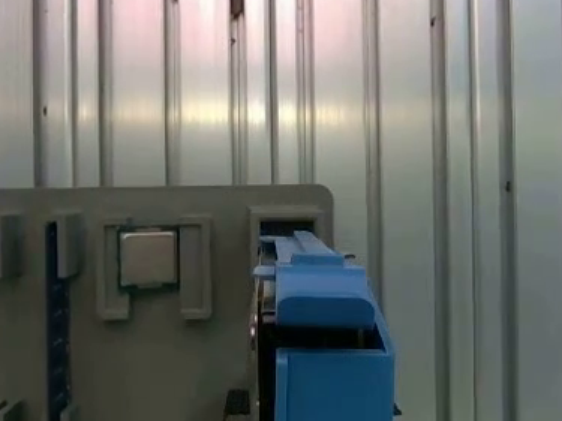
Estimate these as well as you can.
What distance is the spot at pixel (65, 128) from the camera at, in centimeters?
Looks like 35.3 cm.
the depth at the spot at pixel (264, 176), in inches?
That's 13.9 in.
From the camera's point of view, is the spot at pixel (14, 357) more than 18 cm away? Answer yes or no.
Yes.
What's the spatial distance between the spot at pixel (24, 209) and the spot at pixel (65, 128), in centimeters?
Close to 5.4 cm.
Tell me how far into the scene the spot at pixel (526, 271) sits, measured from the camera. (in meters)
Looks like 0.360 m.
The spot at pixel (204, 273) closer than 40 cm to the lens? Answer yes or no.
Yes.
